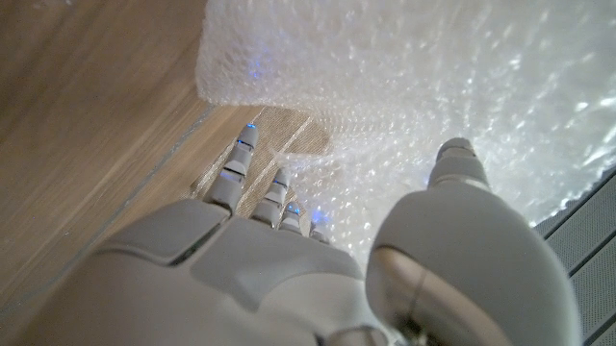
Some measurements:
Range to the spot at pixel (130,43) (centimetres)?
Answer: Close to 12.7 centimetres.
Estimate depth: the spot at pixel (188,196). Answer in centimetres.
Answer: The depth is 58.1 centimetres.
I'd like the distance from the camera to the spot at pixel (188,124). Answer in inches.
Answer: Maybe 10.9 inches.
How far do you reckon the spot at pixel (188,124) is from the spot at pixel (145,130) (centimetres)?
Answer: Somewhere around 7.1 centimetres.
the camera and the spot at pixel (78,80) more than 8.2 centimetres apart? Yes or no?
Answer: yes
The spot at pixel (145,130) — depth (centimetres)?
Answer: Estimated at 21.0 centimetres.
